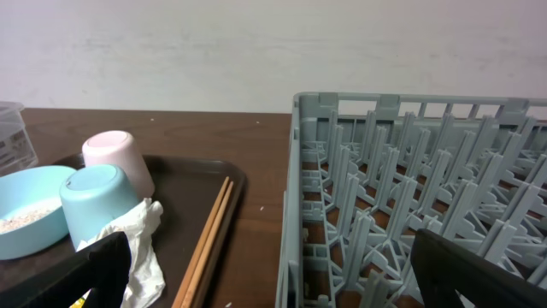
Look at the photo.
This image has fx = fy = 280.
Q: Give the vector from the gripper fingertips to the rice in centimeters, in the camera frame with x right, y down, z forward.
A: (-29.9, 4.2, 23.2)
Q: Where does the light-blue cup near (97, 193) lie, in centimeters, relative to the point between the gripper's closed fingertips? Use camera axes x right, y down, z forward.
A: (-15.4, 0.1, 15.0)
